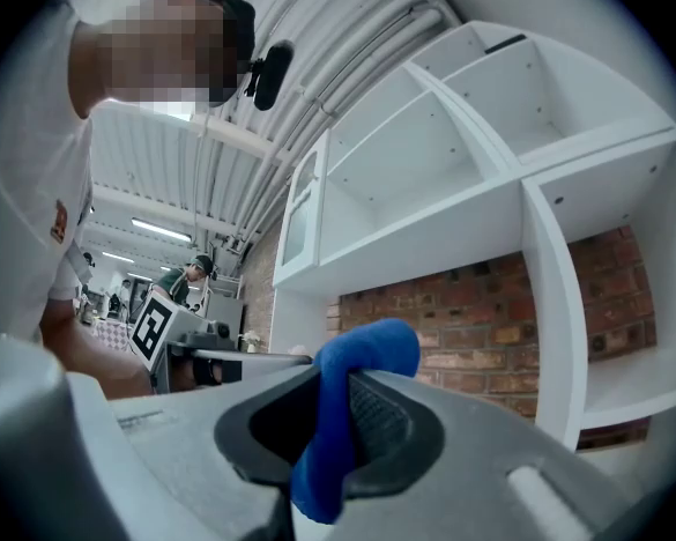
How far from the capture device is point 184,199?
7.349 feet

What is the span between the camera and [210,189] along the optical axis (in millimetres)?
2154

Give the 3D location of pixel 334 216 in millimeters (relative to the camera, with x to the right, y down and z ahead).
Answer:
(-10, -164, 518)

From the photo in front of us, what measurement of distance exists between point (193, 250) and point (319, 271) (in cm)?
458.4

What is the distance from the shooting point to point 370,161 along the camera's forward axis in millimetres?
478

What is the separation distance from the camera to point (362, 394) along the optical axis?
80 millimetres

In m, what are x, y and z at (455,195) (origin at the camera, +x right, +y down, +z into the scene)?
(0.159, -0.101, 0.200)

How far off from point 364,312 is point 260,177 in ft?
5.569

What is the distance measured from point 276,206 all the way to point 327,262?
6.412 ft

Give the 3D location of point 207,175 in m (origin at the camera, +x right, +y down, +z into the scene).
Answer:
(-1.800, -1.341, 1.905)

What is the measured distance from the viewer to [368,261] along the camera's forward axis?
0.389 metres

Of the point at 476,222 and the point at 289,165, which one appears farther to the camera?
the point at 289,165

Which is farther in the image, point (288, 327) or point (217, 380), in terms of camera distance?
point (288, 327)

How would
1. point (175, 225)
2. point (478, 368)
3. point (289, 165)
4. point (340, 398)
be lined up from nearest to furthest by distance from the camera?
point (340, 398)
point (478, 368)
point (289, 165)
point (175, 225)

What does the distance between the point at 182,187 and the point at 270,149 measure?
6.458 feet

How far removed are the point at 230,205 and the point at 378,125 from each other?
2.778 metres

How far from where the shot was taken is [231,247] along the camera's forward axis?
309.4cm

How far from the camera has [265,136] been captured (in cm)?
152.9

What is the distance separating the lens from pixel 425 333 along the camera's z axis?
473 mm

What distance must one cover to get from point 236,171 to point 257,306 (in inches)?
70.43

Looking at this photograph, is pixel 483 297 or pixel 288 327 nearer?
pixel 483 297

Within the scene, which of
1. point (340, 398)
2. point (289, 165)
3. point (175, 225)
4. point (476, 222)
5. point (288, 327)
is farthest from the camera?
point (175, 225)

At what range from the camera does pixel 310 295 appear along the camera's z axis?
72.8 cm
